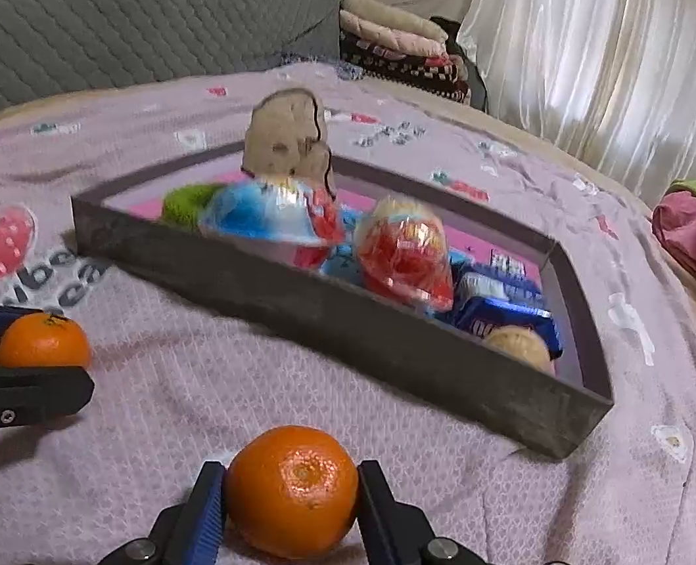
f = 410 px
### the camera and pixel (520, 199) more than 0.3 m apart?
Yes.

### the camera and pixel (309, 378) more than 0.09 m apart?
Yes.

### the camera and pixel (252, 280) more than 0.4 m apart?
No.

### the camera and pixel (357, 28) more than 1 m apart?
Yes.

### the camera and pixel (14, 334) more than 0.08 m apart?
Yes.

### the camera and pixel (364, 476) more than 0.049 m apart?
Yes.

